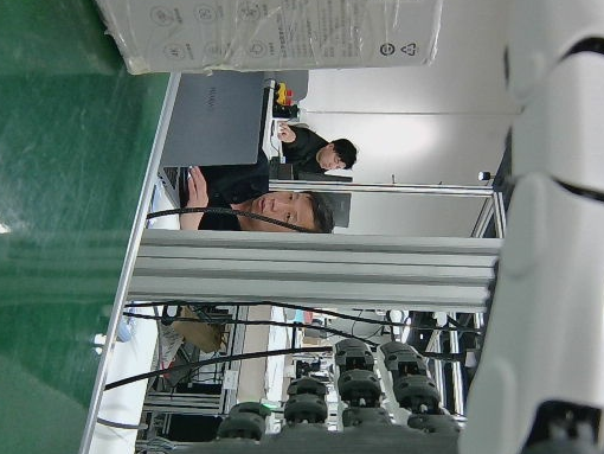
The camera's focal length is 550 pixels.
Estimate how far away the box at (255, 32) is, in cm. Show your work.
Real size ≈ 16.4 cm
Edge pixels: (109, 32), (437, 32)
Size in the image = 437 − 109 = 328 px
Distance from the camera = focal length × real size ÷ size in the image = 550 × 16.4 ÷ 328 = 27.5 cm
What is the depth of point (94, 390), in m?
0.28
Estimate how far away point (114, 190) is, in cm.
29.3
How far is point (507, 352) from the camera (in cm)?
7.3
